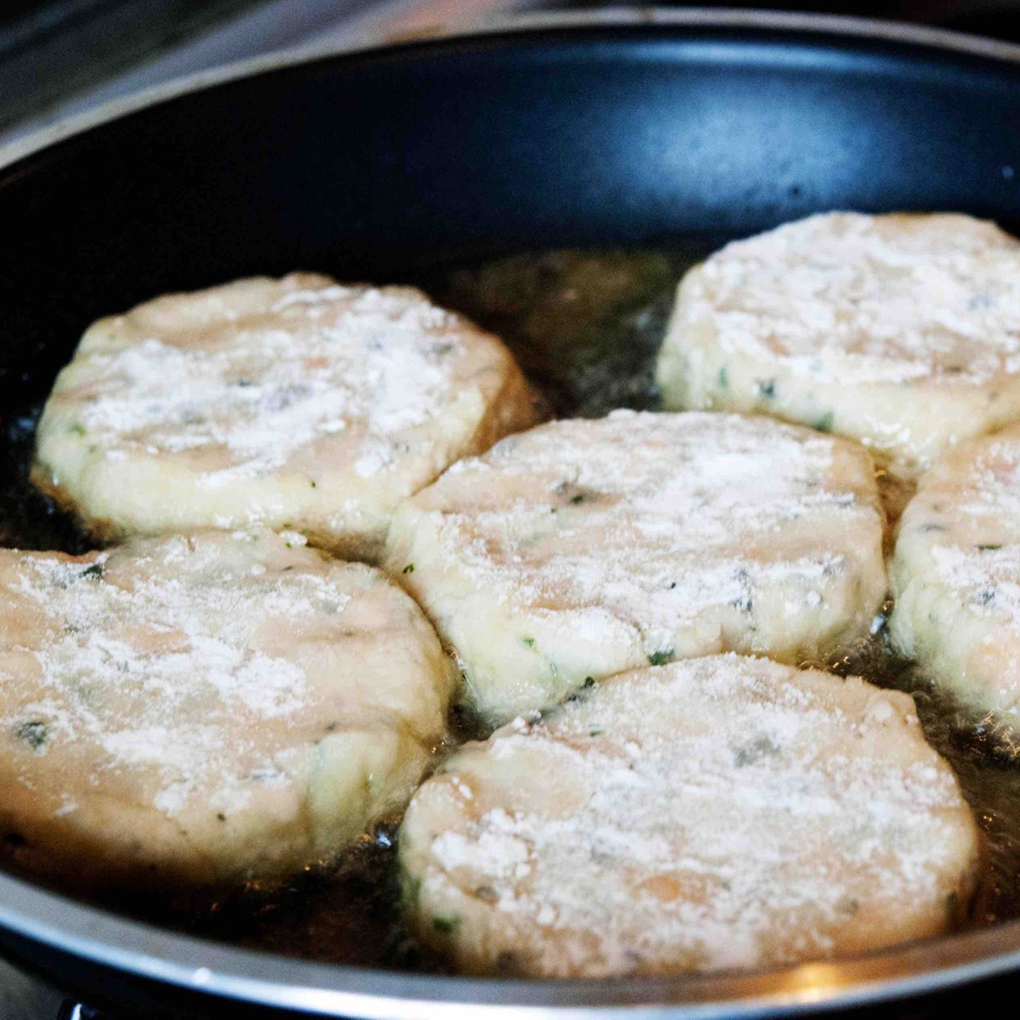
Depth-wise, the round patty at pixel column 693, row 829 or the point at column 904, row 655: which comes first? the round patty at pixel column 693, row 829
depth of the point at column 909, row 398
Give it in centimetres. ~36.7cm
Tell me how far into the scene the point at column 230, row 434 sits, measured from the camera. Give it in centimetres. ~35.9cm
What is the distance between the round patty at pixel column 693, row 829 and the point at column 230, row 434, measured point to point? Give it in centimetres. ~12.5cm
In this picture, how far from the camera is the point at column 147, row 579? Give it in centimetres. ~32.9cm
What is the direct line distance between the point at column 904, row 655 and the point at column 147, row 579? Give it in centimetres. ~12.5cm
